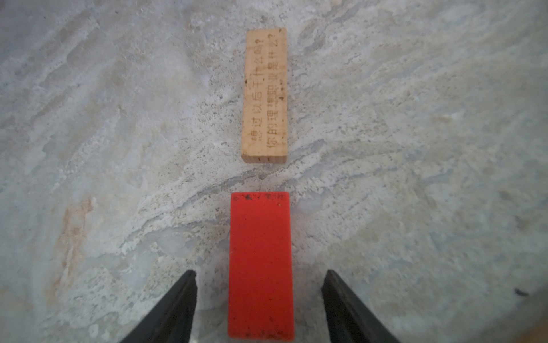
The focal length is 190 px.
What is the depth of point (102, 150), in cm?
12.6
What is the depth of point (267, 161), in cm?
11.0
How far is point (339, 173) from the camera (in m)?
0.112
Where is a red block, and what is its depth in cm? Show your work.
Pixel: (261, 275)
Edge pixels: (229, 266), (291, 266)
Size in the image = 291 - 229 = 62 px
Physical size ≈ 2.9 cm
Distance from the camera = focal length · physical size / size in the image = 190 · 2.9 / 62 = 8.9 cm
